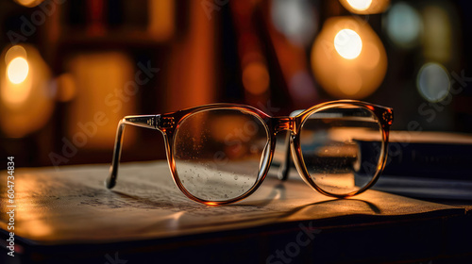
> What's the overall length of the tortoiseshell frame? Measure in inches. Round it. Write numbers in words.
Seven inches.
